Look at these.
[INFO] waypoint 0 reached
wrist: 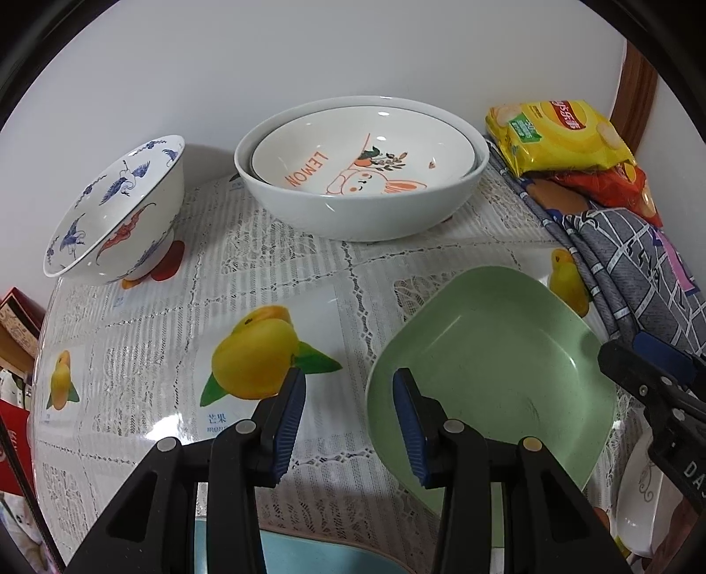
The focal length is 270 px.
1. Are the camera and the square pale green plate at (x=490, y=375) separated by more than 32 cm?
no
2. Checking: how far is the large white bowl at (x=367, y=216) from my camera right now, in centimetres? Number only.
14.6
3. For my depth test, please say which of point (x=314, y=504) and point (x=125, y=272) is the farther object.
point (x=125, y=272)
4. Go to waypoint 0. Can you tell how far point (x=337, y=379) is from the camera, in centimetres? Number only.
15.2
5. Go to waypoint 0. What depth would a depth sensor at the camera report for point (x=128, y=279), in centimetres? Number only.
20.0
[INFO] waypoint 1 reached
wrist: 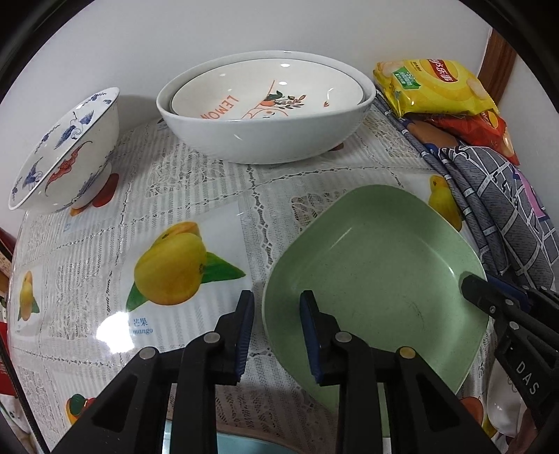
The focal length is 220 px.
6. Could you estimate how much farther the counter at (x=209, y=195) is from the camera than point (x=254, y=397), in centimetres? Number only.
6.3
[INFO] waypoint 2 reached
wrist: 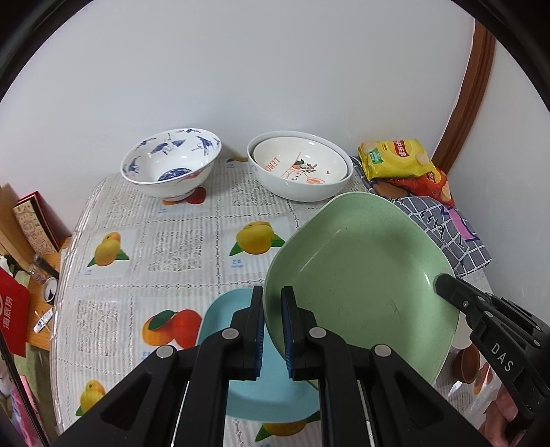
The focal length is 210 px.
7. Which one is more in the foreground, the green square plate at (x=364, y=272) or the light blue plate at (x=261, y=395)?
green square plate
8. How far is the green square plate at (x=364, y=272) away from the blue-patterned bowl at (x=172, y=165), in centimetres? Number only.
39.6
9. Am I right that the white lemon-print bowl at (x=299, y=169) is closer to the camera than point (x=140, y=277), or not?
no
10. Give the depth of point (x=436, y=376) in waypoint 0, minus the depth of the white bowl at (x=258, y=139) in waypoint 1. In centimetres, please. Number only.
2.2
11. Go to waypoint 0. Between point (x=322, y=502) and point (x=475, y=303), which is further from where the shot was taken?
point (x=475, y=303)
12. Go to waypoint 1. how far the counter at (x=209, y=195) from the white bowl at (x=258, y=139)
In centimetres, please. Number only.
6.7
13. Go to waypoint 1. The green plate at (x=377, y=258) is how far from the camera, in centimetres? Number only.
13.6
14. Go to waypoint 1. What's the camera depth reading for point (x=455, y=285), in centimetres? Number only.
12.3
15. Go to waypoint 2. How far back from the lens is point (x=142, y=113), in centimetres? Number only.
31.7
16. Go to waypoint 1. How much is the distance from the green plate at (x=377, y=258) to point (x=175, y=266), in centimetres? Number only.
13.7
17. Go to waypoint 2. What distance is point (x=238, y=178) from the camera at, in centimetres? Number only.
40.4
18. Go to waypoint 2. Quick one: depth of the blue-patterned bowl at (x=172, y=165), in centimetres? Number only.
37.9
